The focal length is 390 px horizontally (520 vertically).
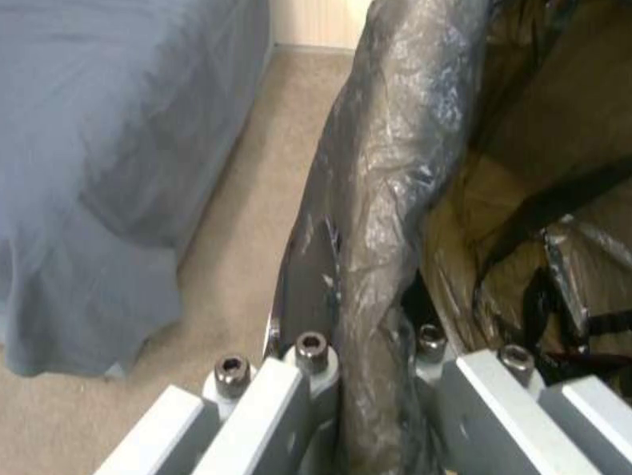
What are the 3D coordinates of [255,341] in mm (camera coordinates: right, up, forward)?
(-90, -117, 580)

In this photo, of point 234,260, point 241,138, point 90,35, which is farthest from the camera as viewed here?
point 241,138

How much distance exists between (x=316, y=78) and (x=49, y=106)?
0.66 meters

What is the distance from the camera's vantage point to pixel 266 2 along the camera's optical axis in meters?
0.80

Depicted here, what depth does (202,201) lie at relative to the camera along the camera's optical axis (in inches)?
23.57

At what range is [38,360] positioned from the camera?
14.92 inches

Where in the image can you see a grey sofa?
[70,118]

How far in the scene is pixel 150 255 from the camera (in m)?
0.44

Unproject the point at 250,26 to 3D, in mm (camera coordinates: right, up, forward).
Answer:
(-117, 284, 712)

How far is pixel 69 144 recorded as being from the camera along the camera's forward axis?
0.38 m

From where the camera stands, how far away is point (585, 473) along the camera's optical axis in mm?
69

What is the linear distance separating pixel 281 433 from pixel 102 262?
1.190 ft

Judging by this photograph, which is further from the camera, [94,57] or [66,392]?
[66,392]

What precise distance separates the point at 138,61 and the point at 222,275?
285 mm

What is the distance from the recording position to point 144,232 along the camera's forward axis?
1.472 feet

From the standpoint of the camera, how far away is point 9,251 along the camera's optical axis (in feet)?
1.09

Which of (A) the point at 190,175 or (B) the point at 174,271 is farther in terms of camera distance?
(A) the point at 190,175

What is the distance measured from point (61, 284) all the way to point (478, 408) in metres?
0.39
